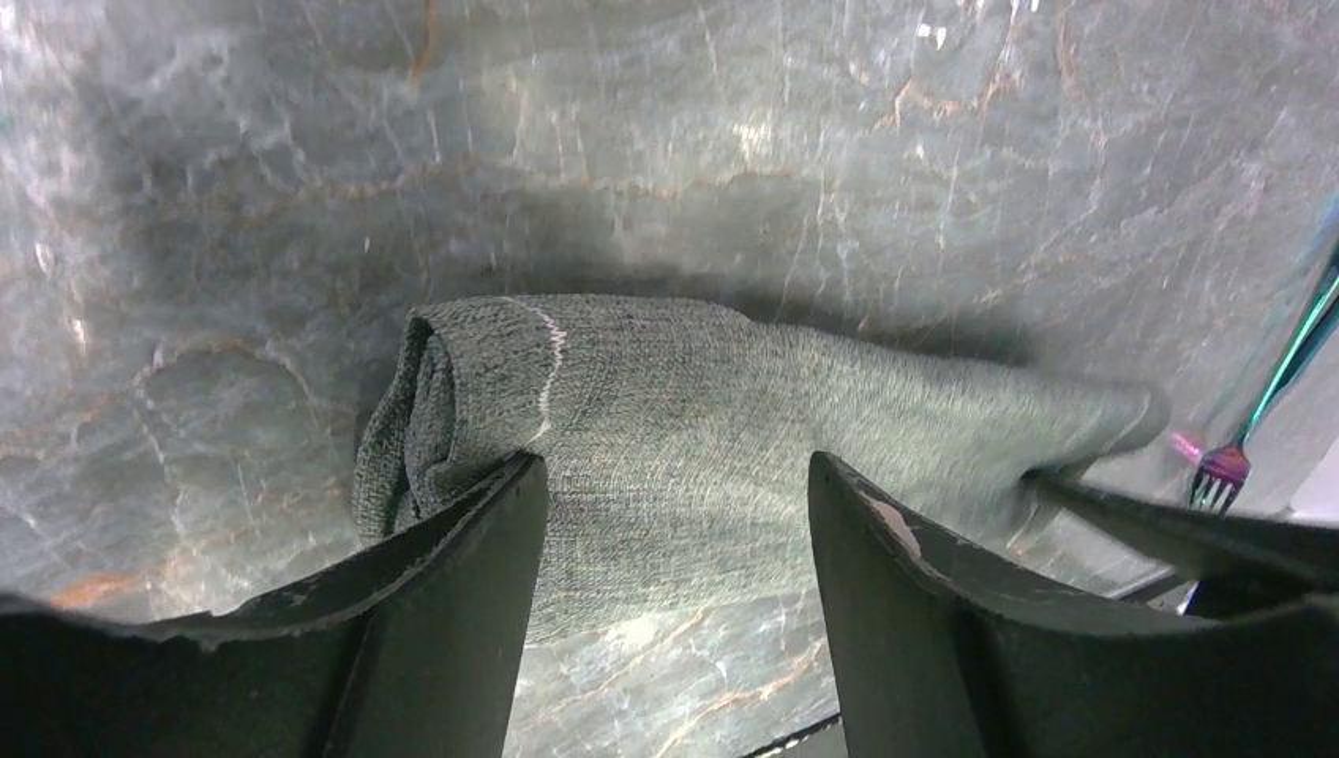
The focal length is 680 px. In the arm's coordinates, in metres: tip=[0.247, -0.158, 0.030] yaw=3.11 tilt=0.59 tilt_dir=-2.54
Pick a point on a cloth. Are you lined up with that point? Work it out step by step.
Cloth: pixel (676, 401)
Spot straight below the gripper: (652, 444)
Offset right in the picture ≈ 0.006 m
Offset up in the picture ≈ 0.010 m
Picture right, in the arm's axes = (cos(yaw), sin(yaw)) = (cos(3.11), sin(3.11)) = (-1.000, 0.032)
Picture up, in the arm's axes = (-sin(yaw), cos(yaw)) = (-0.032, -1.000)
Move = offset right × picture right + offset up × picture up = 0.006 × (-1.000, 0.032) + 0.010 × (-0.032, -1.000) = (-0.006, -0.010) m
New position = tip + move = (0.247, -0.158) + (-0.006, -0.010) = (0.241, -0.168) m
Length of the move = √((-0.006)² + (-0.010)²) = 0.012 m
Lined up (within 0.02 m)? 0.012 < 0.02, so yes
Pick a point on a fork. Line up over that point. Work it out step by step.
Fork: pixel (1224, 466)
Spot straight below the gripper: (652, 444)
Offset right in the picture ≈ 0.408 m
Offset up in the picture ≈ -0.174 m
Picture right, in the arm's axes = (cos(yaw), sin(yaw)) = (cos(3.11), sin(3.11)) = (-1.000, 0.032)
Picture up, in the arm's axes = (-sin(yaw), cos(yaw)) = (-0.032, -1.000)
Move = offset right × picture right + offset up × picture up = 0.408 × (-1.000, 0.032) + (-0.174) × (-0.032, -1.000) = (-0.402, 0.187) m
New position = tip + move = (0.247, -0.158) + (-0.402, 0.187) = (-0.155, 0.029) m
Length of the move = √((-0.402)² + 0.187²) = 0.443 m
Lined up before moving (within 0.02 m)? 0.443 ≥ 0.02, so no
